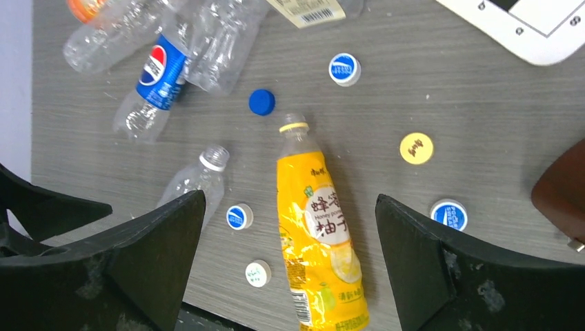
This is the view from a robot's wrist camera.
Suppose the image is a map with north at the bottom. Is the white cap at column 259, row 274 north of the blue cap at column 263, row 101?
yes
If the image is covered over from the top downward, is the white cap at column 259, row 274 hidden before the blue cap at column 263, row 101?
no
